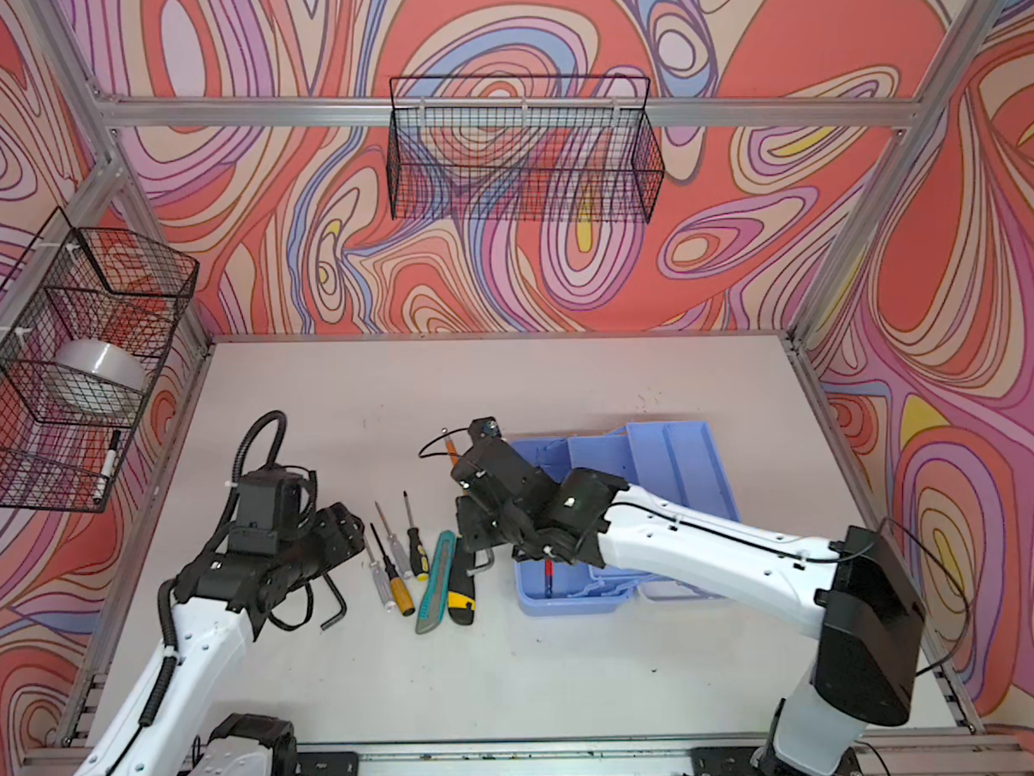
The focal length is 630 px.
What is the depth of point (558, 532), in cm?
56.6
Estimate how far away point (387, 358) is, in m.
1.260
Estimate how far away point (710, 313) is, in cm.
126.2
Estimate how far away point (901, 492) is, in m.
0.991
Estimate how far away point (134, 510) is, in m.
1.030
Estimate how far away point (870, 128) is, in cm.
96.6
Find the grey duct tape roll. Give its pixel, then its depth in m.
(109, 361), 0.752 m
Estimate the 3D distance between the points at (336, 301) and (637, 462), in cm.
65.7
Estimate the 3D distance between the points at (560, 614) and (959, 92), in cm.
92.1
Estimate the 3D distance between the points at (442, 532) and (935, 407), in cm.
74.6
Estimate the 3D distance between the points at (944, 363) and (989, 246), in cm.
16.7
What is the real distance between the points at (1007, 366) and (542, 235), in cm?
69.1
